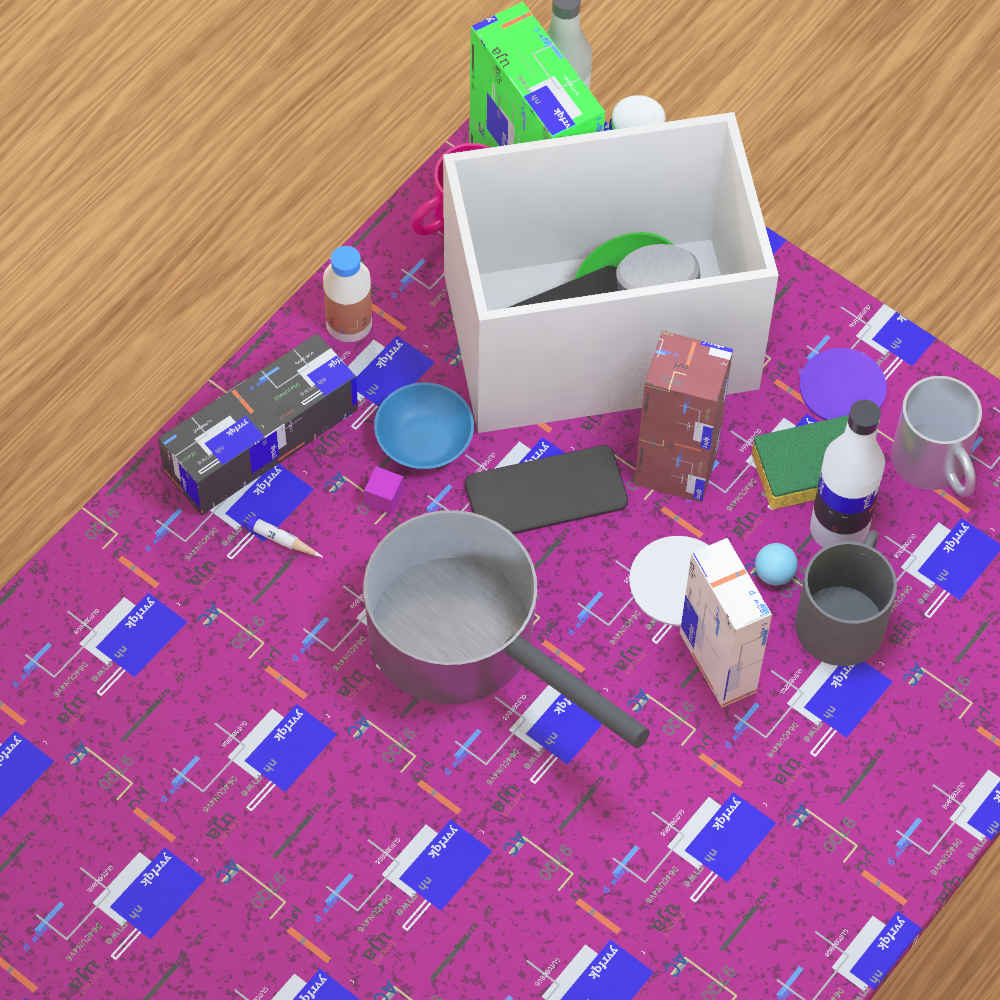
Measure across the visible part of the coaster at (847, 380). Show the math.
Actual size ≈ 9.0 cm
Edges: (800, 391), (882, 372)
Size in pixels = √((882 - 800)² + (391 - 372)²) = 84 px
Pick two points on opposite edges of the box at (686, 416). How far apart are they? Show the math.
Actual size ≈ 7.9 cm
Edges: (642, 410), (721, 422)
Size in pixels = √((721 - 642)² + (422 - 410)²) = 80 px
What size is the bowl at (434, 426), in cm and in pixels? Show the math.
Actual size ≈ 10.2 cm
Edges: (374, 426), (473, 426)
Size in pixels = 473 - 374 = 99 px
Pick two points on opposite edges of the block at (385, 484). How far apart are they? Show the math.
Actual size ≈ 3.9 cm
Edges: (377, 508), (390, 472)
Size in pixels = √((390 - 377)² + (508 - 472)²) = 38 px
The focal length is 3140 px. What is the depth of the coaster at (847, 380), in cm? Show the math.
Distance from the camera = focal length × actual size / size in pixels = 3140 × 9.0 / 84 = 336.4 cm
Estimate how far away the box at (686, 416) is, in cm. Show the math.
Distance from the camera = focal length × actual size / size in pixels = 3140 × 7.9 / 80 = 310.1 cm
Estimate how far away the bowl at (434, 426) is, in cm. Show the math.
Distance from the camera = focal length × actual size / size in pixels = 3140 × 10.2 / 99 = 323.5 cm
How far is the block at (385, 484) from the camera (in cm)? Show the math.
Distance from the camera = focal length × actual size / size in pixels = 3140 × 3.9 / 38 = 322.3 cm
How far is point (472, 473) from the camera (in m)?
3.234
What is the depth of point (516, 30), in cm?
325.3
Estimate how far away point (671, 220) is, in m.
3.334
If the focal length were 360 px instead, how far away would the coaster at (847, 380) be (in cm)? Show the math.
Distance from the camera = focal length × actual size / size in pixels = 360 × 9.0 / 84 = 38.6 cm
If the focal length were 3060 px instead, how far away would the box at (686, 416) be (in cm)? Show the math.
Distance from the camera = focal length × actual size / size in pixels = 3060 × 7.9 / 80 = 302.2 cm
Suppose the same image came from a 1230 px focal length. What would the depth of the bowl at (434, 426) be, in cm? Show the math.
Distance from the camera = focal length × actual size / size in pixels = 1230 × 10.2 / 99 = 126.7 cm
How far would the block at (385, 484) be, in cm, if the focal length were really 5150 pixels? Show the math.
Distance from the camera = focal length × actual size / size in pixels = 5150 × 3.9 / 38 = 528.6 cm
